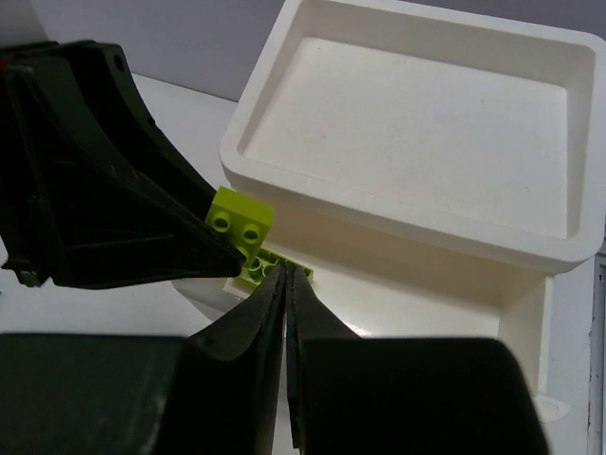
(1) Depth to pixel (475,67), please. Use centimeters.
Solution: approx. 32.2 centimeters
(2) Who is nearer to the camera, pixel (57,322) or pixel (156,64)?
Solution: pixel (57,322)
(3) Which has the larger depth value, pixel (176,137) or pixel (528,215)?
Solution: pixel (176,137)
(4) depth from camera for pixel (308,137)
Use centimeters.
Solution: approx. 29.6 centimeters
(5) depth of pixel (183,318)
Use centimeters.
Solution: approx. 47.3 centimeters
